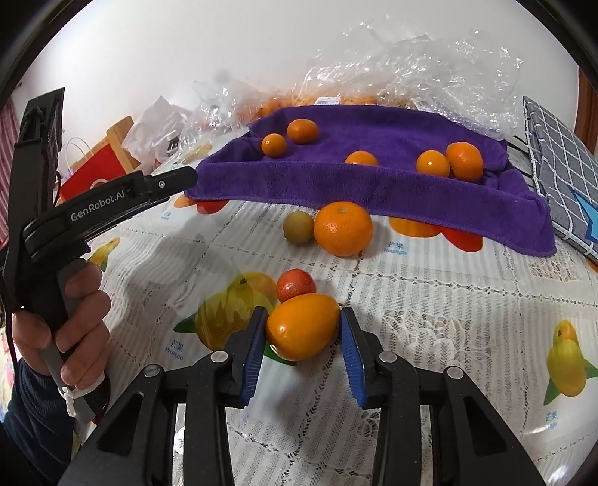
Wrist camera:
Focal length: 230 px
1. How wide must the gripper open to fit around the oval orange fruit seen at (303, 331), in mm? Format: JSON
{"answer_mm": 40}
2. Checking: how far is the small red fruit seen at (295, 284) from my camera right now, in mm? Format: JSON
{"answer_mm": 130}
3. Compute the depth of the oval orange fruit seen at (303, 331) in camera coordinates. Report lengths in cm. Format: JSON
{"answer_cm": 10.1}
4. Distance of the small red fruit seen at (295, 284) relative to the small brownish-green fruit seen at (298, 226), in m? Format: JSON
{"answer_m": 0.048}
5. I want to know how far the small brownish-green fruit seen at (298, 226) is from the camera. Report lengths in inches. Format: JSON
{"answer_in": 6.4}
